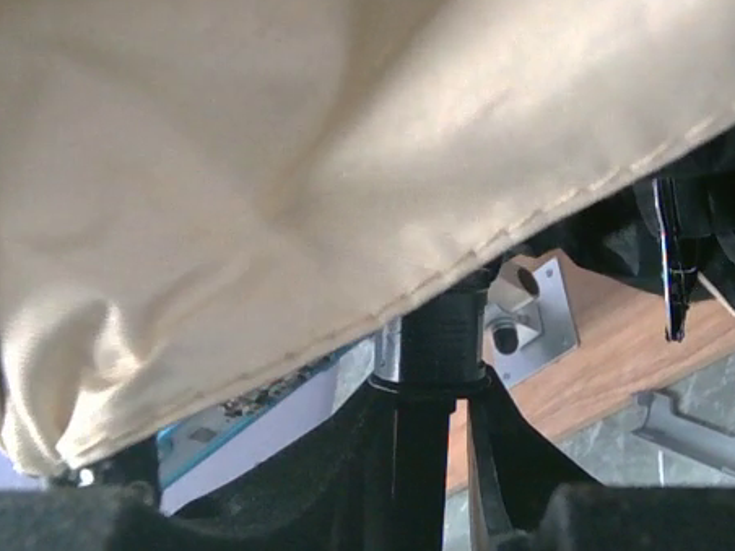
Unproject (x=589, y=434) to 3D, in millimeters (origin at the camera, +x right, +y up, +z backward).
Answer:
(184, -132, -564)

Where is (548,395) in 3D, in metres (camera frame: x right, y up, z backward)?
(0.159, -0.105, -0.601)

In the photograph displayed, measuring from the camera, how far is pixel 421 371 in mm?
116

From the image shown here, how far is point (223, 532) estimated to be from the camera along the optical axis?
0.149ft

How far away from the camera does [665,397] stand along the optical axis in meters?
0.512

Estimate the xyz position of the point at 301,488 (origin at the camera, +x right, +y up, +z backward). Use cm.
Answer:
(-0.7, -2.4, -8.2)

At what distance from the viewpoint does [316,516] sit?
0.070 metres

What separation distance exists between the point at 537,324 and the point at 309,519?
0.587 meters

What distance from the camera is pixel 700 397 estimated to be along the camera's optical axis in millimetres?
488

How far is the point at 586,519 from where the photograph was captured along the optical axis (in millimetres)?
32

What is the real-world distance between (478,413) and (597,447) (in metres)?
0.489

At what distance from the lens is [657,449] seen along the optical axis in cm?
50.4

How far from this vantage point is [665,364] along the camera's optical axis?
0.512 meters

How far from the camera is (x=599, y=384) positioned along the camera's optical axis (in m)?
0.559
